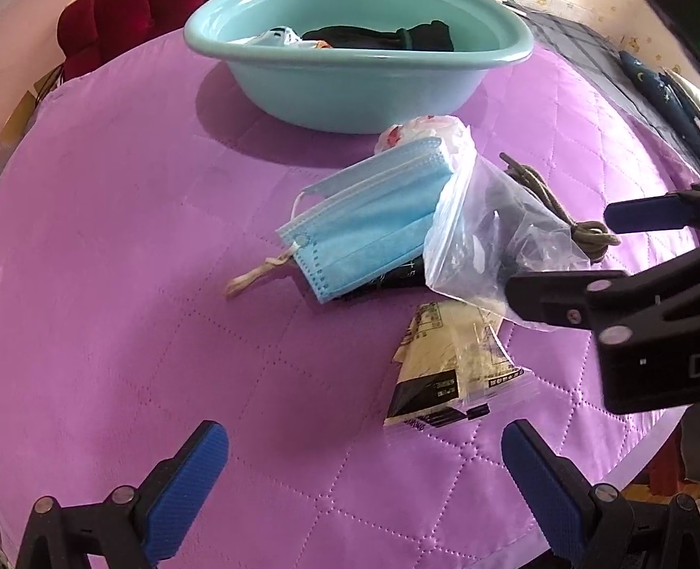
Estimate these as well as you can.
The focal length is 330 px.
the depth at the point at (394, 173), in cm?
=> 15.0 centimetres.
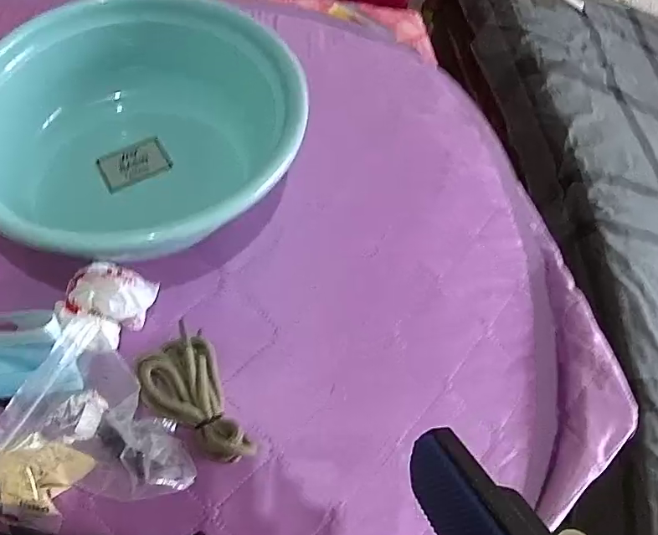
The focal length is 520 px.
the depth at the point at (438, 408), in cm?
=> 36.5 centimetres.
